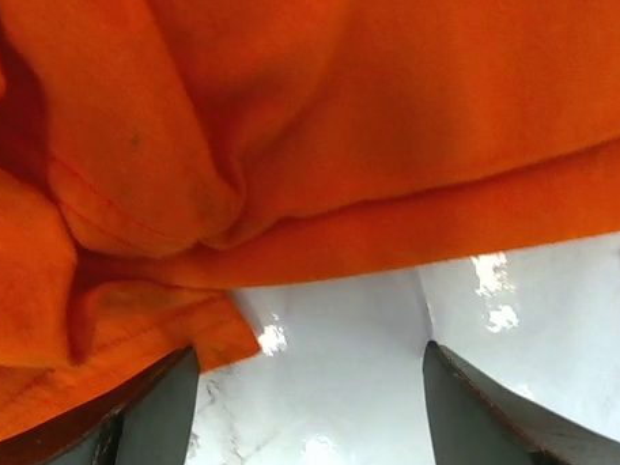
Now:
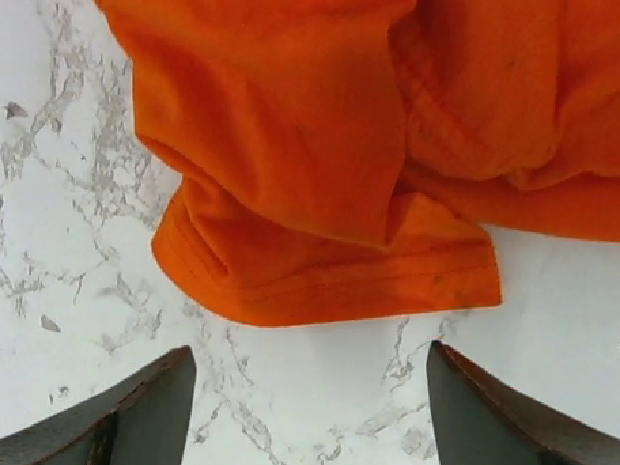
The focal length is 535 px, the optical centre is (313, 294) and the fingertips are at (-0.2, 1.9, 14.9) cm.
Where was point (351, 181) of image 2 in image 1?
[19, 295]
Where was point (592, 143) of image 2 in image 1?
[280, 185]
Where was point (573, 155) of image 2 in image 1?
[264, 203]
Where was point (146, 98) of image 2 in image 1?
out of view
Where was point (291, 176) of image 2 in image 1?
out of view
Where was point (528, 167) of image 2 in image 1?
[211, 234]
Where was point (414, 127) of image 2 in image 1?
[72, 218]
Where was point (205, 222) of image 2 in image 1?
out of view
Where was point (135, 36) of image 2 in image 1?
out of view
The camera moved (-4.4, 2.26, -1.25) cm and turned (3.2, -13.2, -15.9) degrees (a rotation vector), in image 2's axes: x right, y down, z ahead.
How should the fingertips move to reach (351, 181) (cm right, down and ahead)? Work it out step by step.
Same point in image 1: (19, 295)
Lens distortion: small
Without the rotation = (19, 295) rotated by (-3.2, 13.2, 15.9) degrees = (169, 266)
Disparity in x = 169 - 351 = -182 px
Pixels from centre = 169 - 313 = -144 px
Depth = (focal length × move right - pixels from centre × move ahead) / disparity = (535 × (-4.4) - (-144) × (-1.25)) / (-182) = (-2354 - 180) / (-182) = -2534 / (-182) = 13.9 cm
Right of the camera = (x - centre x) × depth / focal length = (351 - 313) × 13.9 / 535 = 1.0 cm
Down from the camera = (y - centre y) × depth / focal length = (181 - 294) × 13.9 / 535 = -2.9 cm
Offset = (right, down, depth) - fingertips = (1.0, -2.9, 13.9) - (-0.2, 1.9, 14.9) = (1.2, -4.8, -1.0) cm
Between the fingers? no
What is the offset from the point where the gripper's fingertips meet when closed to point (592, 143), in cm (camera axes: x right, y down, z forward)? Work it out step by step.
Same point in image 1: (280, 185)
Lens distortion: small
Without the rotation = (280, 185) rotated by (-3.2, 13.2, 15.9) degrees = (430, 226)
Disparity in x = 430 - 592 = -162 px
Pixels from centre = 430 - 313 = 117 px
Depth = (focal length × move right - pixels from centre × move ahead) / disparity = (535 × (-4.4) - 117 × (-1.25)) / (-162) = (-2354 - (-146.25)) / (-162) = -2207.75 / (-162) = 13.6 cm
Right of the camera = (x - centre x) × depth / focal length = (592 - 313) × 13.6 / 535 = 7.1 cm
Down from the camera = (y - centre y) × depth / focal length = (143 - 294) × 13.6 / 535 = -3.8 cm
Offset = (right, down, depth) - fingertips = (7.1, -3.8, 13.6) - (-0.2, 1.9, 14.9) = (7.3, -5.7, -1.3) cm
Between the fingers? no
